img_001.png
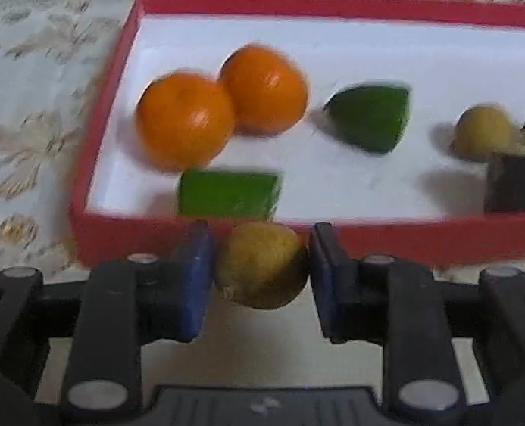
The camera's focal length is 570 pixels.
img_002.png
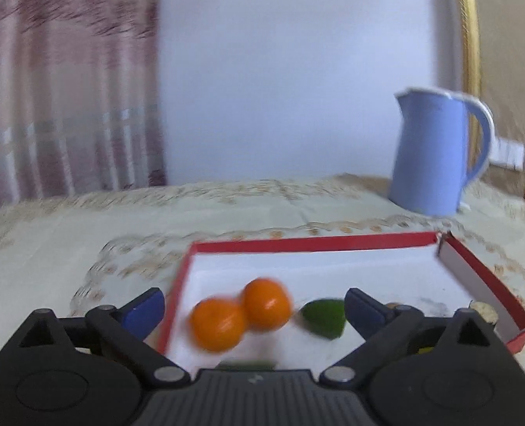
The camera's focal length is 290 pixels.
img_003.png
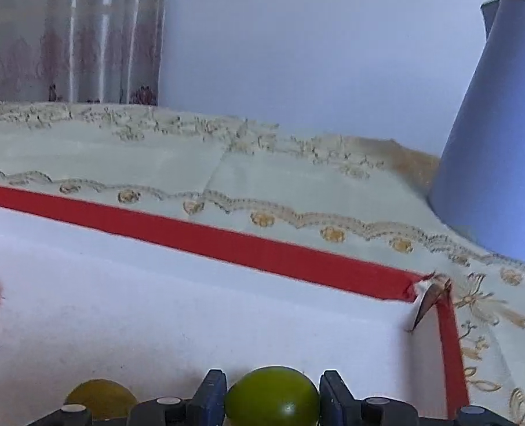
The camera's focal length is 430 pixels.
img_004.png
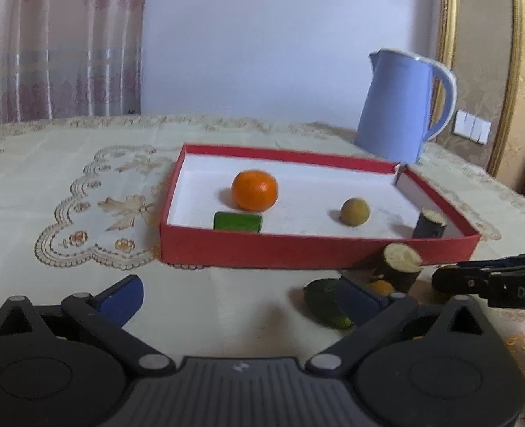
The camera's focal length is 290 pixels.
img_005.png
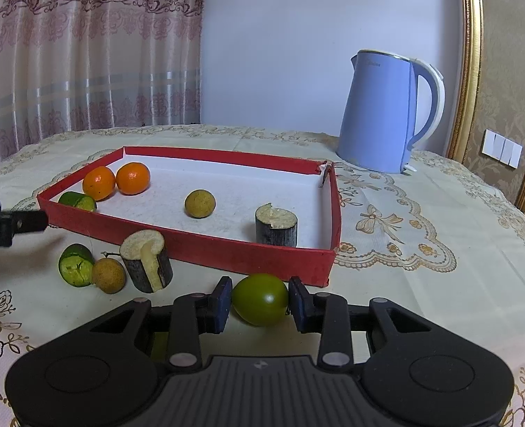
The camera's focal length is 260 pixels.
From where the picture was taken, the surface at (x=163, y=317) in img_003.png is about 211 mm away.
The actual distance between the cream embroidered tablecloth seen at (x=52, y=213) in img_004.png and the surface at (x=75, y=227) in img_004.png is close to 41 mm.
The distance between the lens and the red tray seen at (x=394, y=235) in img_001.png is 197 mm.
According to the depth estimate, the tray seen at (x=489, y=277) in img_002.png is 238 mm from the camera.
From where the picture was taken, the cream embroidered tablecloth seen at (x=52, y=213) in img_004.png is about 233 mm away.
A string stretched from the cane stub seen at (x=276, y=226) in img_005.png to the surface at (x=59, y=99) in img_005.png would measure 1035 mm.
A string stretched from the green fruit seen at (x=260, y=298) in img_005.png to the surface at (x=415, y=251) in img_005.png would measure 198 mm.
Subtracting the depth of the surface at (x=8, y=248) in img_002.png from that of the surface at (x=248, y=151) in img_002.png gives 857 mm.
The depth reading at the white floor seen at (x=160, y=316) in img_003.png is 210 mm.
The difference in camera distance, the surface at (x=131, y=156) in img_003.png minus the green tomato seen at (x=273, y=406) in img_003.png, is 280 mm.
